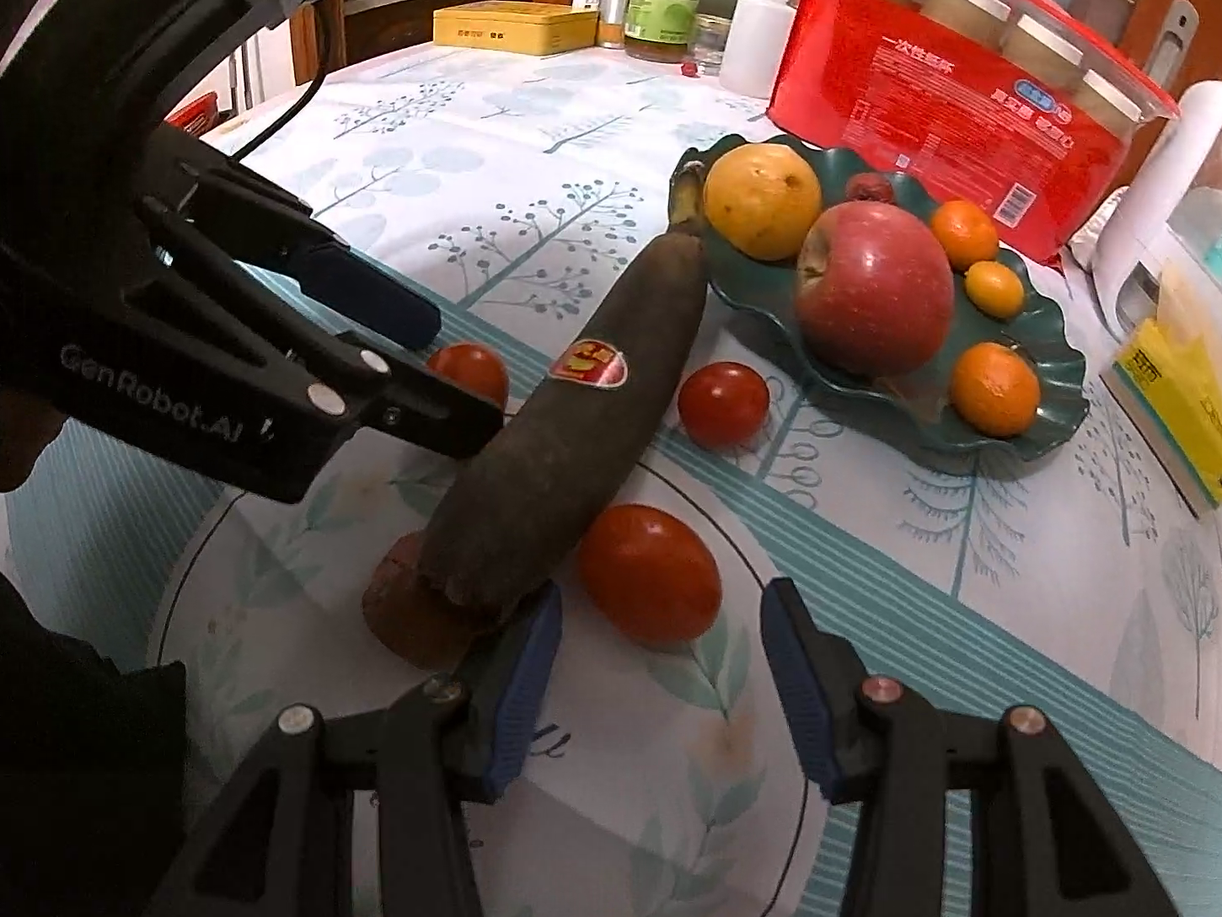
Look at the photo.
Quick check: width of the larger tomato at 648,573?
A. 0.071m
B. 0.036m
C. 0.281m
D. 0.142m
B
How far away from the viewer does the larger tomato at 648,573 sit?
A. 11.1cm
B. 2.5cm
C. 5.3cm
A
